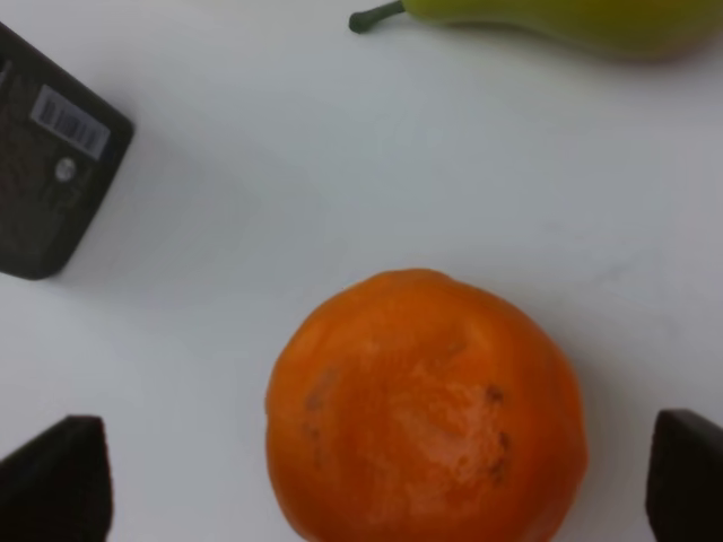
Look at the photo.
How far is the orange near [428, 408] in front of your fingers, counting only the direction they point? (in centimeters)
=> 1.7 cm
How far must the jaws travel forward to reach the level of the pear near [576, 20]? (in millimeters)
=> 73 mm
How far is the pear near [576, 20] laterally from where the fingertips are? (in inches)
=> right by 1.8 in
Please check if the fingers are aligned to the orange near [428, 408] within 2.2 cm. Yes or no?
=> yes
